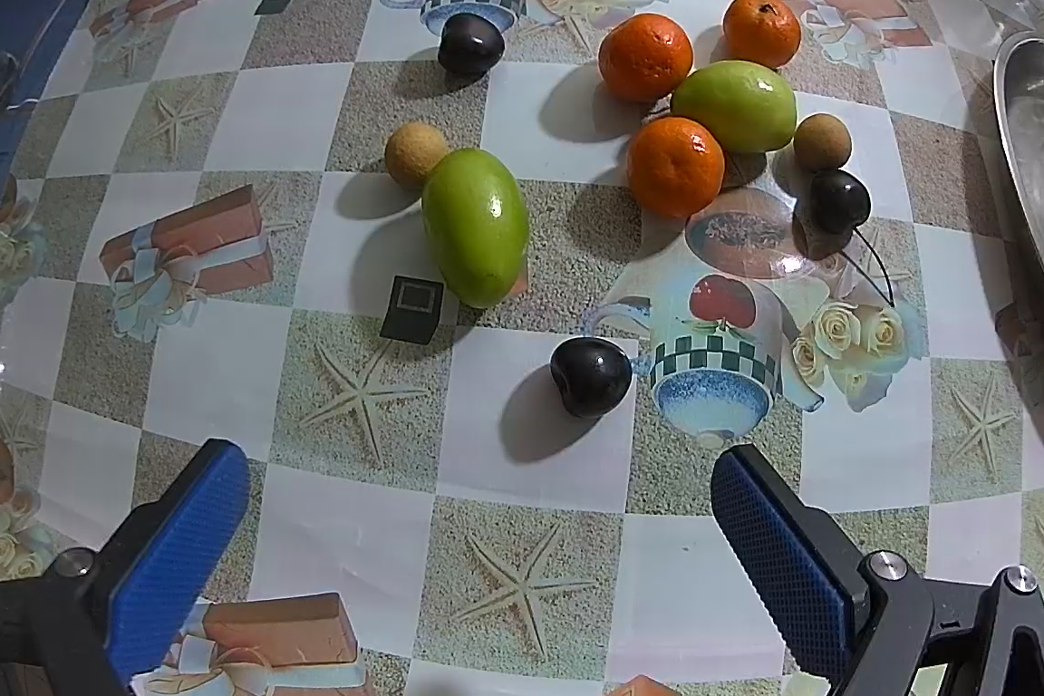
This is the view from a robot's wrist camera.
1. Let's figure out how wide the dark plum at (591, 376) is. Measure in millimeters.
25 mm
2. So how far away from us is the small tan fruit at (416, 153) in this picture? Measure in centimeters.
20.5 cm
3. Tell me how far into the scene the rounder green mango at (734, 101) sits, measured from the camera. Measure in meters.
0.185 m
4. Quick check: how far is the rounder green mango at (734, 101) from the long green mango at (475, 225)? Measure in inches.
4.3 in
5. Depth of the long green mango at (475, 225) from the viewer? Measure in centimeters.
18.0 cm
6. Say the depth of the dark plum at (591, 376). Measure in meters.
0.173 m
